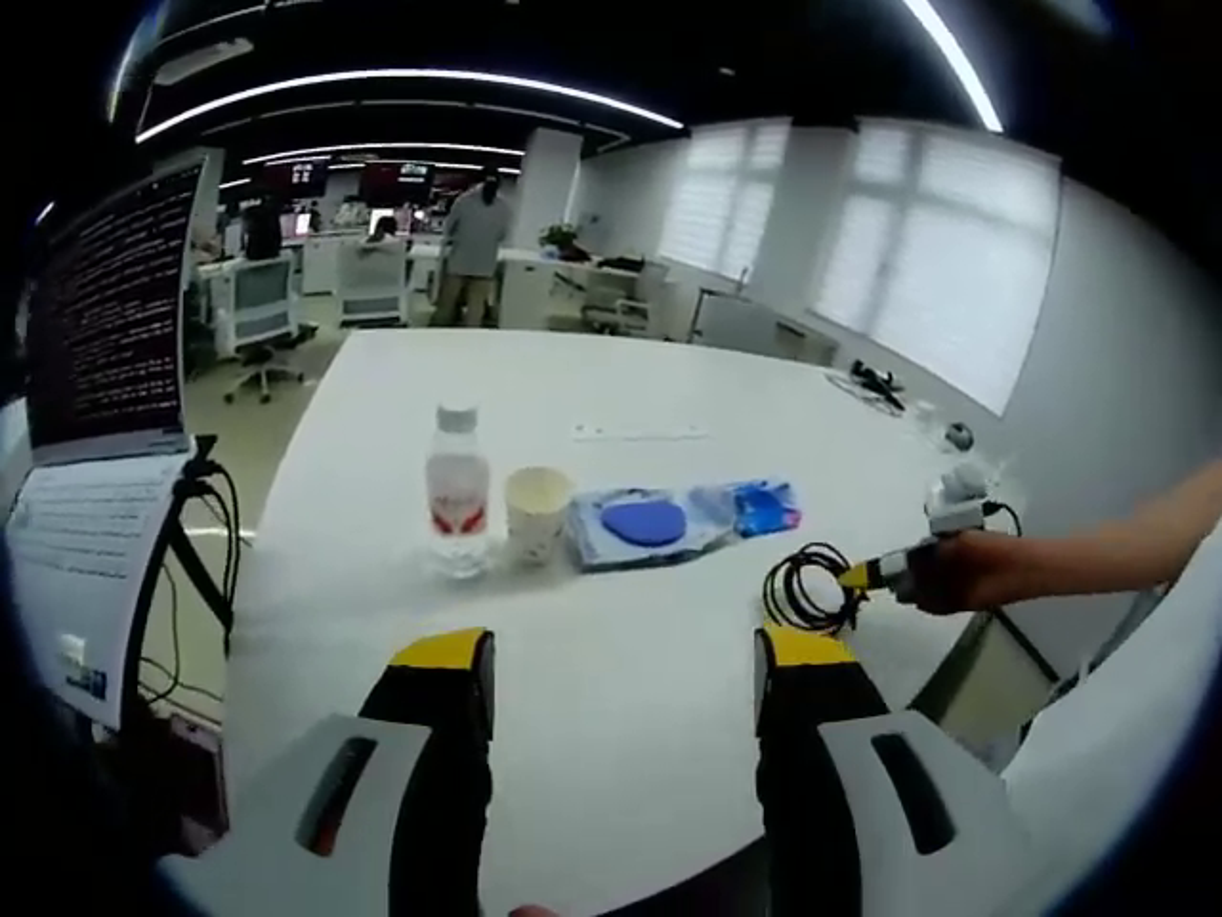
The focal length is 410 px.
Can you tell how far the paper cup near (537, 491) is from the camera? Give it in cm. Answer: 38.8
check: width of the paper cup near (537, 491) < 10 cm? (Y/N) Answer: Y.
